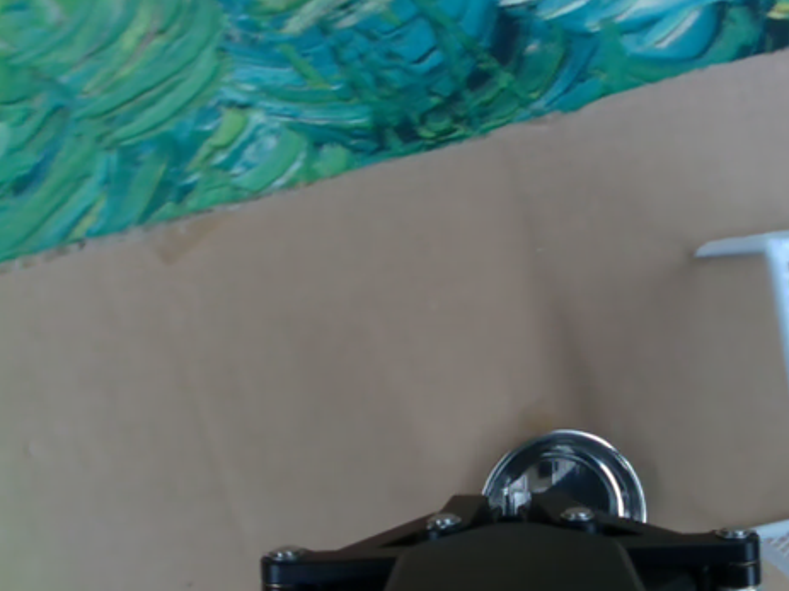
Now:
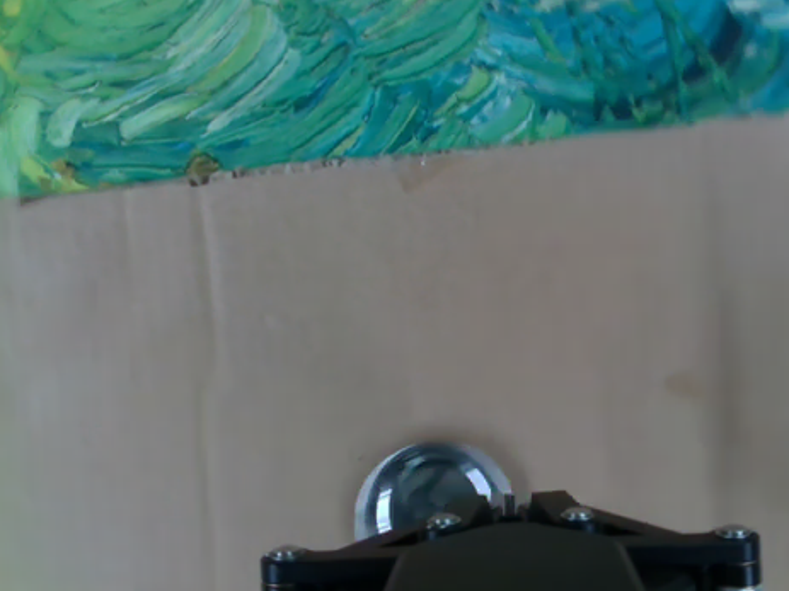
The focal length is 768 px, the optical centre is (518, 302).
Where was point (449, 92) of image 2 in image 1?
[199, 142]
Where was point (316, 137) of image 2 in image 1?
[46, 220]
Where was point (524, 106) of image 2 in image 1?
[292, 144]
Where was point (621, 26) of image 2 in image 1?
[386, 39]
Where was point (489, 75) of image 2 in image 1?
[244, 115]
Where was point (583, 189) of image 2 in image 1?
[379, 227]
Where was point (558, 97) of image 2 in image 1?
[330, 128]
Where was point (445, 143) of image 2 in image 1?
[207, 201]
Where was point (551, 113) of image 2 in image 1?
[326, 146]
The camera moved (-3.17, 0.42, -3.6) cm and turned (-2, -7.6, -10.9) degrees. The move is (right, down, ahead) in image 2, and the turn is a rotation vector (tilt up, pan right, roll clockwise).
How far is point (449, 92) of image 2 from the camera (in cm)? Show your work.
Match in image 1: (199, 142)
Lens distortion: small
Without the rotation = (199, 142) rotated by (2, 7.6, 10.9) degrees = (347, 75)
Shift in x = 347 - 449 = -102 px
Pixels from centre = 347 - 518 = -171 px
Depth = (focal length * move right - pixels from centre * move ahead) / shift = (768 * (-3.17) - (-171) * (-3.6)) / (-102) = (-2434.56 - 615.6) / (-102) = -3050.16 / (-102) = 29.9 cm
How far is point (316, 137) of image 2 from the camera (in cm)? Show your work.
Match in image 1: (46, 220)
Lens distortion: small
Without the rotation = (46, 220) rotated by (2, 7.6, 10.9) degrees = (198, 126)
Shift in x = 198 - 316 = -118 px
Pixels from centre = 198 - 518 = -320 px
Depth = (focal length * move right - pixels from centre * move ahead) / shift = (768 * (-3.17) - (-320) * (-3.6)) / (-118) = (-2434.56 - 1152) / (-118) = -3586.56 / (-118) = 30.4 cm
